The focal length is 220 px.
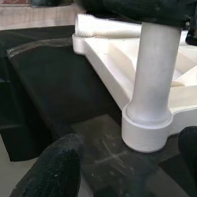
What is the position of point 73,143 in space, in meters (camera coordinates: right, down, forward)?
(-0.010, 0.018, 0.090)

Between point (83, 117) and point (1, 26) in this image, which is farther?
point (1, 26)

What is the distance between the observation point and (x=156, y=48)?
17.8 cm

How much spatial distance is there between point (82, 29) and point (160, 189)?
0.354 m

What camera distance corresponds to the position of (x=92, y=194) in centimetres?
19.2

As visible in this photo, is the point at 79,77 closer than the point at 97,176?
No

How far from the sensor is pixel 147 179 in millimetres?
201

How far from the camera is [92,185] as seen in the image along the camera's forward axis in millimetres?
198

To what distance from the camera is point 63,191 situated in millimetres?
70

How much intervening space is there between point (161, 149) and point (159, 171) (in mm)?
30

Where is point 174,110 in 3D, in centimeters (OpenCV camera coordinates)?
(8.4, 1.3, 23.3)

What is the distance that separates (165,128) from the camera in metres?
0.216

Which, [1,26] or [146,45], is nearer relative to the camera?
[146,45]

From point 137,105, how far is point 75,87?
16.3cm

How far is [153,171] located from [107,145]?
57mm

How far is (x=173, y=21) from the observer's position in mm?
157

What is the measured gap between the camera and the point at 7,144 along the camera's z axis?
88.3 centimetres
